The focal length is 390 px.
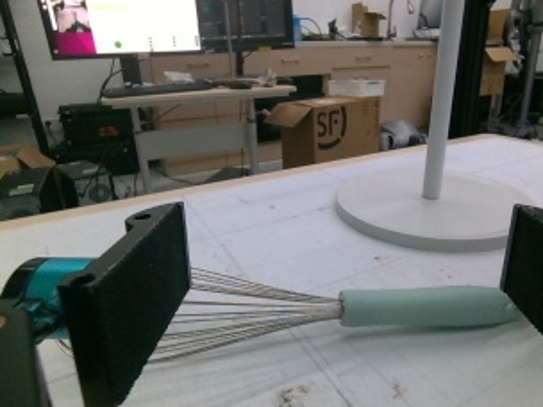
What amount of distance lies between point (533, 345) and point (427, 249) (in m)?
0.12

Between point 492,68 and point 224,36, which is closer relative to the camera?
point 224,36

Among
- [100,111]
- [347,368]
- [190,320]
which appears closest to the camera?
[347,368]

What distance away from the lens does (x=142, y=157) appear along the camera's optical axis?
2.06 m

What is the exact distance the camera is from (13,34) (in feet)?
8.35

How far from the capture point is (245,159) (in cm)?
298.2

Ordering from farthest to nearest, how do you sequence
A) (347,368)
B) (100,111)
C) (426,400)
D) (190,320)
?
1. (100,111)
2. (190,320)
3. (347,368)
4. (426,400)

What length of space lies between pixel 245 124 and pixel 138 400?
6.734 feet

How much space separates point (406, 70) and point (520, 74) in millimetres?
1191

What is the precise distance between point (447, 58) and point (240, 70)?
1.91 m

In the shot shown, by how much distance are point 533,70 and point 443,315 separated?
3.89m

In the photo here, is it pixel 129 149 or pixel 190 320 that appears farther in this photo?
pixel 129 149

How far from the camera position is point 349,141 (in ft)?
6.84

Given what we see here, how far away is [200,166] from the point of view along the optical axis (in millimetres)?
2902

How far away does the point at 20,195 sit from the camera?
4.756 feet

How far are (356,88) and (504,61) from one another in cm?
159.5

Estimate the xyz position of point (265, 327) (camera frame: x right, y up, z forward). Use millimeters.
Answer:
(-4, -81, 254)

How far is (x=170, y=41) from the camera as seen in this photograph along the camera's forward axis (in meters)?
1.79

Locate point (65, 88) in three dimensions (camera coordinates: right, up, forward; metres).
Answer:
(-1.449, 0.816, 2.872)

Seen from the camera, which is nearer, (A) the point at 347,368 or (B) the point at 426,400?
(B) the point at 426,400

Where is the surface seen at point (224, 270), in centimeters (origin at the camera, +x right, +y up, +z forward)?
(-3.8, -5.5, 32.5)

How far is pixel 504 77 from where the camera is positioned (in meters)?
3.13

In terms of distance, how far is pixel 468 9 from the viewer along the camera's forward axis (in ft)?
4.38
